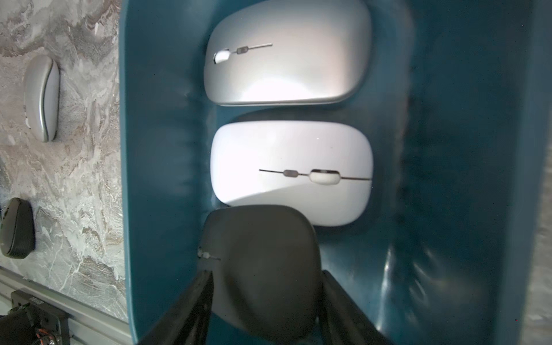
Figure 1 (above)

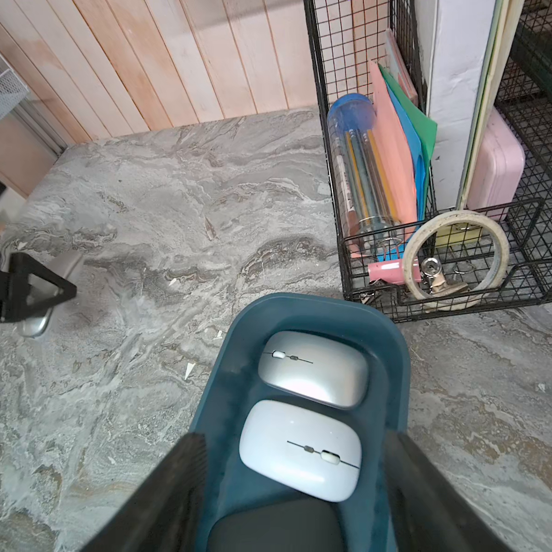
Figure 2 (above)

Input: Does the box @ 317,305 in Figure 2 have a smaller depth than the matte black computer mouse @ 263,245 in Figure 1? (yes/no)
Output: no
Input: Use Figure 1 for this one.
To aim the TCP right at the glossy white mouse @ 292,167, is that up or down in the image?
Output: up
